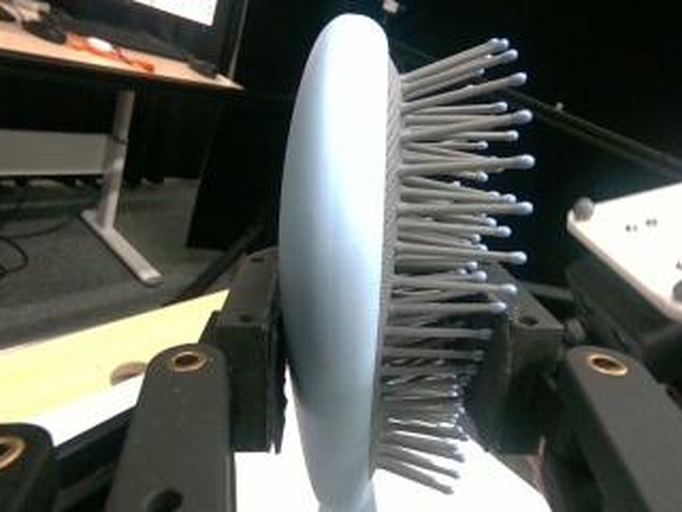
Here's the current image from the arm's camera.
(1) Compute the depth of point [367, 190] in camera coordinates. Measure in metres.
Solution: Its depth is about 0.070 m.
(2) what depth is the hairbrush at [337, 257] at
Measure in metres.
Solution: About 0.070 m.
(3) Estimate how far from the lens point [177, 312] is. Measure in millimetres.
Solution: Depth: 553 mm.
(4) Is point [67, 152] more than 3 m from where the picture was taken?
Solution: No.
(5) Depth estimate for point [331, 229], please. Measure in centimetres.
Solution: Close to 6.9 cm.
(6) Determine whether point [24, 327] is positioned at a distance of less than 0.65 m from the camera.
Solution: No.
